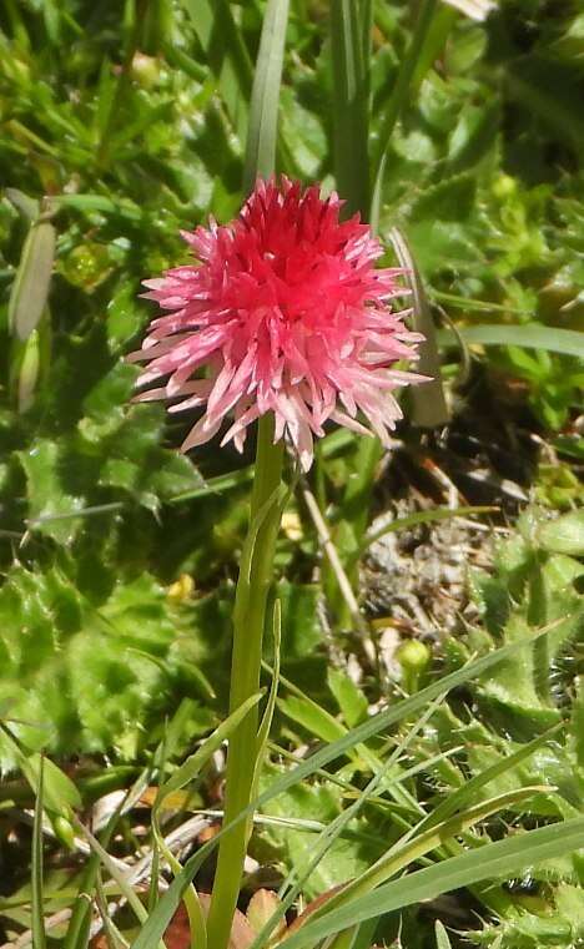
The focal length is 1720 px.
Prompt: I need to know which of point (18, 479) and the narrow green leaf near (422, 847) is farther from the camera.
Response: Point (18, 479).

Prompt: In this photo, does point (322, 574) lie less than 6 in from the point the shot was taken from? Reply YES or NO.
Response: NO.

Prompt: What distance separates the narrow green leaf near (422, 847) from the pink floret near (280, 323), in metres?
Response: 0.046 m.

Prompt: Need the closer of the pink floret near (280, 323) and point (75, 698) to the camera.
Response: The pink floret near (280, 323).

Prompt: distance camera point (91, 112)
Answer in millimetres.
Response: 213 mm.

